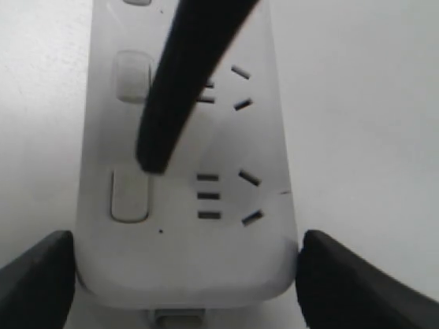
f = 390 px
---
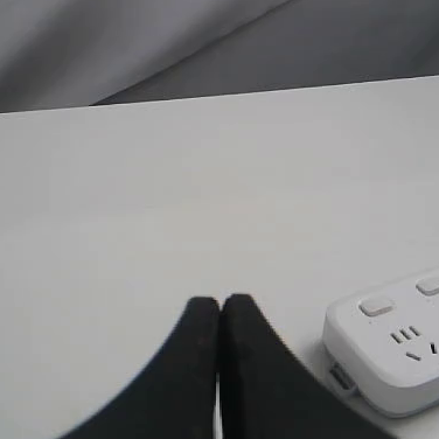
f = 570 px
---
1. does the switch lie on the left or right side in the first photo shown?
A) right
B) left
B
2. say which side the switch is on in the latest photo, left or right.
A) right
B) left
A
